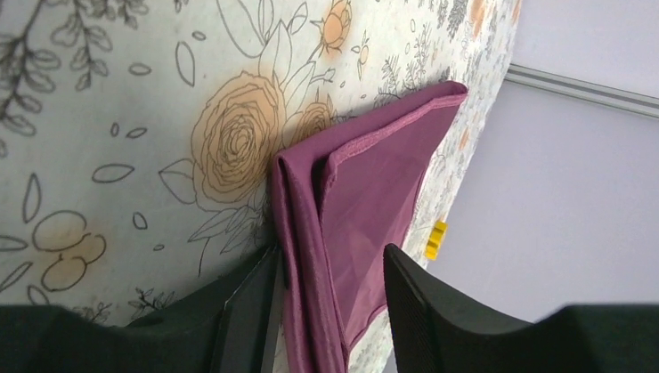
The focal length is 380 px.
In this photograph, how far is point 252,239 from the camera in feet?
0.446

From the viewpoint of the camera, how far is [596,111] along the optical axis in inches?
30.18

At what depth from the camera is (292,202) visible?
0.135m

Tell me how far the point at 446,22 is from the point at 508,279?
2.223ft

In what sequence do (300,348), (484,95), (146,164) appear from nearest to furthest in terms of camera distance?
(146,164) → (300,348) → (484,95)

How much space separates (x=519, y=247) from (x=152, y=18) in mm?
845

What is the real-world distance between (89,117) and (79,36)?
0.014m

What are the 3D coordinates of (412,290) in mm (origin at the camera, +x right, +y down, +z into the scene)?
(20, 25, 92)

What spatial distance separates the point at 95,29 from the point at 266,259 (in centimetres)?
7.6

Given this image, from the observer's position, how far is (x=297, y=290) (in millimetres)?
150

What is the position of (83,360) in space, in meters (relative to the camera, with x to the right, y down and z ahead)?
(-0.025, 0.017, 0.038)

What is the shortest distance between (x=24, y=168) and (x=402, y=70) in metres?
0.183

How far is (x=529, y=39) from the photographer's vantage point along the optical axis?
692mm

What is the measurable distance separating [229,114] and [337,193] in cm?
7.6

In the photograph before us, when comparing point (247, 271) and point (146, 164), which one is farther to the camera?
point (247, 271)

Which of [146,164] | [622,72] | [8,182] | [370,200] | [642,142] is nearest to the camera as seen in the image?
[8,182]

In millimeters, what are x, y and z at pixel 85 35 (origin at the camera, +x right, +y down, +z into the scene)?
(-41, -25, 65)

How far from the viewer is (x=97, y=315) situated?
0.087 metres

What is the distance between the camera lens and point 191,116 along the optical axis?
91mm

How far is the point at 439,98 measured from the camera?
0.816 ft

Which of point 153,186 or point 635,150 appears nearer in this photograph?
point 153,186

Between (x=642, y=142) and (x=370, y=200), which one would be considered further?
(x=642, y=142)

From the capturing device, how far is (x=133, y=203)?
8.5 cm
